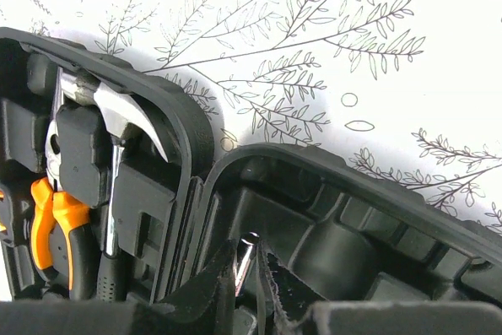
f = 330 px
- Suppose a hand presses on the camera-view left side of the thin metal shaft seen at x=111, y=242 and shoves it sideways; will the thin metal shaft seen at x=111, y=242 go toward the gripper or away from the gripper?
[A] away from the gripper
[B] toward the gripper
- B
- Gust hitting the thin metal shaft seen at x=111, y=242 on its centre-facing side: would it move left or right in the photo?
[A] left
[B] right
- A
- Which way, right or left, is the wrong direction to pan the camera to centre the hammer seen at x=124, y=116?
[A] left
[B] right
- B
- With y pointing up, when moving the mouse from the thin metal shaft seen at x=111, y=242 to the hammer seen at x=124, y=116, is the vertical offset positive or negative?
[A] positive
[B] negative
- A
